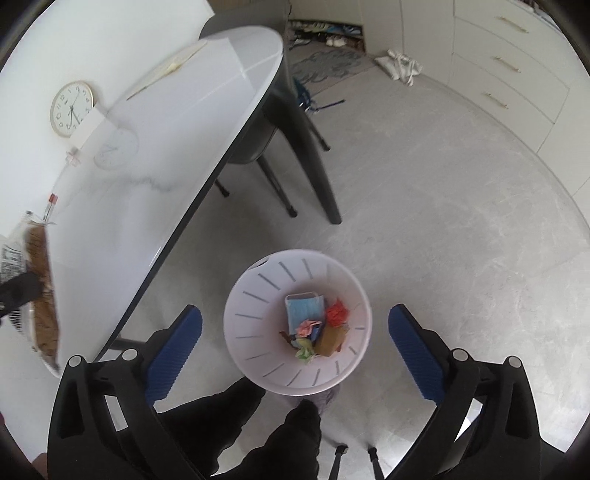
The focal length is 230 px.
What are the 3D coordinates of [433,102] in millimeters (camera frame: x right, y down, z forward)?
(912, -918, 1071)

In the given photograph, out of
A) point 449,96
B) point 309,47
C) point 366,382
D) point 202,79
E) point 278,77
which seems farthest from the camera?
point 309,47

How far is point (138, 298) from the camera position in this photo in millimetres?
196

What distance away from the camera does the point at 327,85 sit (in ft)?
4.454

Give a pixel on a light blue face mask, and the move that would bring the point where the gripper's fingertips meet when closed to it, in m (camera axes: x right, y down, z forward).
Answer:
[304,312], offset (0.020, 0.122, 0.375)

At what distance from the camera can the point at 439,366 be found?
2.42 inches

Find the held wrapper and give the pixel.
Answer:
(42, 298)

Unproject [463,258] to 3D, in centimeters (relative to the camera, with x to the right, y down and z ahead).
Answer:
(70.8, 6.5, 76.0)

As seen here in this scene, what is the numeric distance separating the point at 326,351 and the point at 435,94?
1.669m

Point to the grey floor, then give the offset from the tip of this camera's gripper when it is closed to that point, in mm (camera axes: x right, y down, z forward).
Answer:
(442, 222), offset (641, -128, 709)

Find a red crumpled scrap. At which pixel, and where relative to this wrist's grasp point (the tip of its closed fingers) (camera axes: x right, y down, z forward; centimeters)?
(336, 314), offset (8.7, 11.6, 33.6)

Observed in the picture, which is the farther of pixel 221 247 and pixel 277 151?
pixel 277 151

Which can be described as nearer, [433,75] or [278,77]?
[278,77]

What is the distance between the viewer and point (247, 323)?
43.4 centimetres

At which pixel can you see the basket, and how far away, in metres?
(243, 295), 0.422 metres

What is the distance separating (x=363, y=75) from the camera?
1.315 metres

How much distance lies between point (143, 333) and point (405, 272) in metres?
1.414

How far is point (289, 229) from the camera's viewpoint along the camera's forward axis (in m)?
1.019

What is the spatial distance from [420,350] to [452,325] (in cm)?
87.7

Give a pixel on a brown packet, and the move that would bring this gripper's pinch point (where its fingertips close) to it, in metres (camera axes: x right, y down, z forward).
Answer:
[331, 340], offset (0.081, 0.178, 0.338)

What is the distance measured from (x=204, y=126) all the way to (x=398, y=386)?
37.62 inches

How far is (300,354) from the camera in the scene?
0.478 metres

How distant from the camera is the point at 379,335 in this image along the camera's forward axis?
764 millimetres
